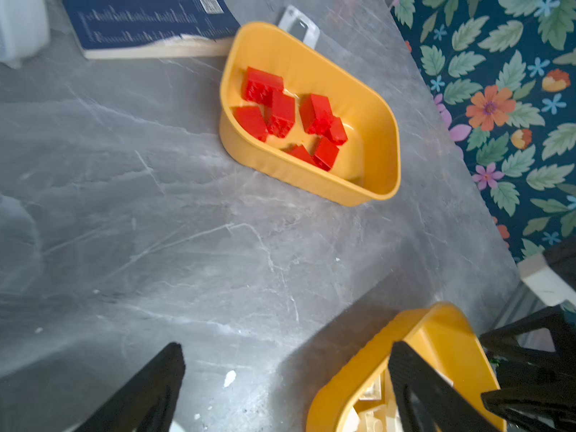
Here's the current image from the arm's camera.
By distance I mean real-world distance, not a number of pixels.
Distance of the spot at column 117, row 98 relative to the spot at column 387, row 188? 32.4 cm.
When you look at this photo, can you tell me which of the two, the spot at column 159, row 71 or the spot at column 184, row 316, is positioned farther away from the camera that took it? The spot at column 159, row 71.
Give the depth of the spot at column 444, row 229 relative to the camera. 44.2 cm.
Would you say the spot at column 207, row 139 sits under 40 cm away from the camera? Yes.
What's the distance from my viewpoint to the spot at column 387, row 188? 31.8 cm.
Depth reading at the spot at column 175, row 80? 28.6 cm.
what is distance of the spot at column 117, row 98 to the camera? 25.2 cm.
